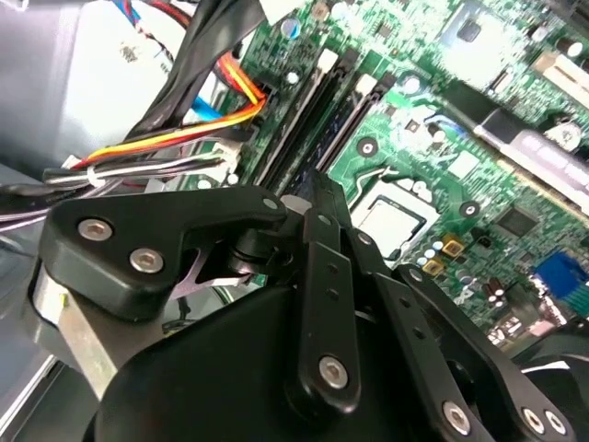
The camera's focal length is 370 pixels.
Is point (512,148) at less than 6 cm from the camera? no
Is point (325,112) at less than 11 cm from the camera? no
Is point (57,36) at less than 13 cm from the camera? no
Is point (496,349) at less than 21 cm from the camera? yes
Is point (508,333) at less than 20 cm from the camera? no
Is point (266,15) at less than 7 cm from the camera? no
